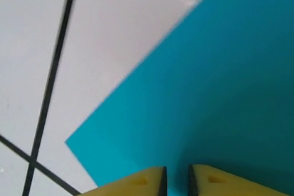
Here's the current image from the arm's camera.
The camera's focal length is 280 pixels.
**Question:** Is the gripper pointing at the sheet located at <287, 45> tightly enough, meaning within 3 centimeters?
**Answer:** No.

